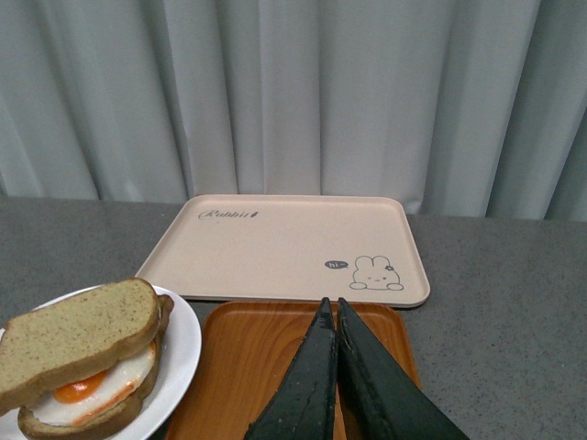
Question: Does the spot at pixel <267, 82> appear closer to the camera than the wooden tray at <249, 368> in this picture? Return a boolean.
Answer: False

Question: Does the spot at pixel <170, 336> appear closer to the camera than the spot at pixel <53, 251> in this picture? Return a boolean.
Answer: True

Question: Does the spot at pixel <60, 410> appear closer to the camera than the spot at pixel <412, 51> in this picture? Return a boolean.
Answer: True

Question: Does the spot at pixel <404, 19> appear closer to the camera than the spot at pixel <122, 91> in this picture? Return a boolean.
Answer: True

